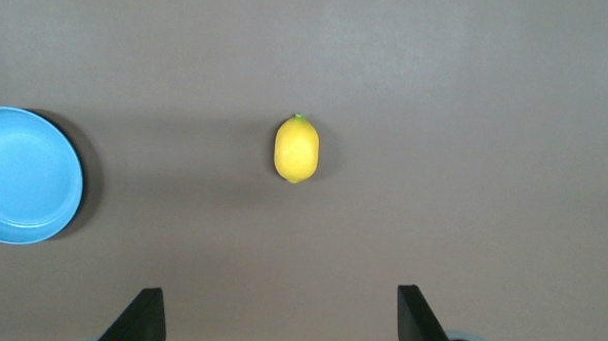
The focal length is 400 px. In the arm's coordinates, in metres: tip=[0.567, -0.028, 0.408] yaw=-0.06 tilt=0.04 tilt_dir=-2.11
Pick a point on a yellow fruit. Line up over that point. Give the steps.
Yellow fruit: at (297, 139)
Where the gripper would land: (302, 151)
Error right in the picture ≈ -0.005 m
Error up in the picture ≈ 0.015 m
Picture right, in the arm's axes = (cos(yaw), sin(yaw)) = (cos(-0.06), sin(-0.06)) = (0.998, -0.060)
Picture up, in the arm's axes = (-sin(yaw), cos(yaw)) = (0.060, 0.998)
Move = error right × picture right + error up × picture up = -0.005 × (0.998, -0.060) + 0.015 × (0.060, 0.998) = (-0.004, 0.015) m
Goal = tip + move = (0.567, -0.028) + (-0.004, 0.015) = (0.563, -0.013) m
Length of the move = √((-0.004)² + 0.015²) = 0.016 m
Lined up already (within 0.02 m)? 0.016 < 0.02, so yes
